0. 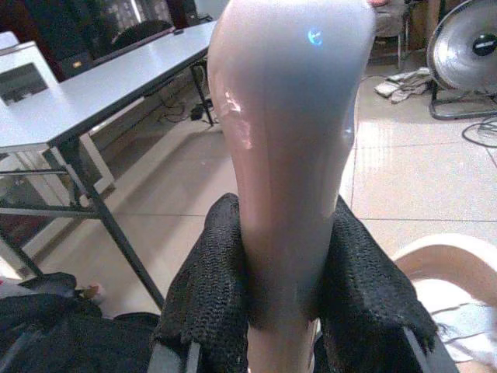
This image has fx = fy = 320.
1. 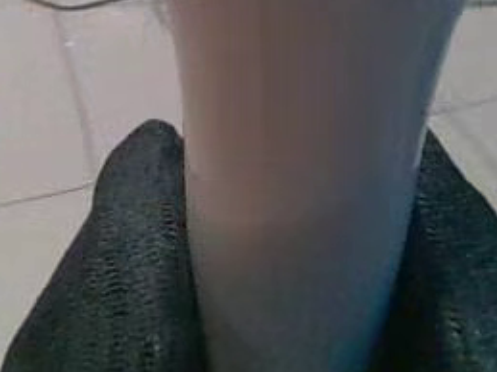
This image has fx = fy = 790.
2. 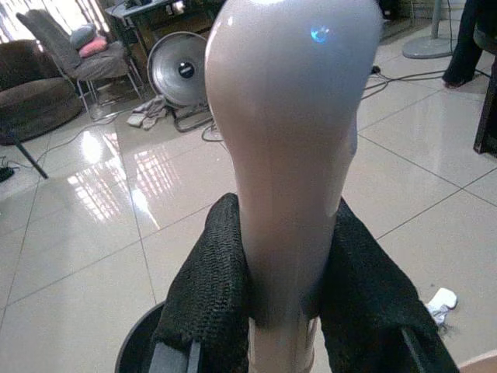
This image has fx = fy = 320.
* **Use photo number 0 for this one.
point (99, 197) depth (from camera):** 74.8 cm.
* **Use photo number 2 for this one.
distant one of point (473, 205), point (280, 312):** Point (473, 205).
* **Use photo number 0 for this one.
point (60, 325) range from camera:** 84.0 cm.
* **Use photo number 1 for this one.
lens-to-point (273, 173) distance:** 6.0 cm.
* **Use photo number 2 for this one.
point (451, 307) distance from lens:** 74.8 cm.
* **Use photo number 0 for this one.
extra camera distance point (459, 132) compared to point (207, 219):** 131.2 cm.
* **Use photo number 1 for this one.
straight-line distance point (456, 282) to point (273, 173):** 1.9 cm.
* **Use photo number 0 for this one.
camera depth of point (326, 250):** 6.9 cm.
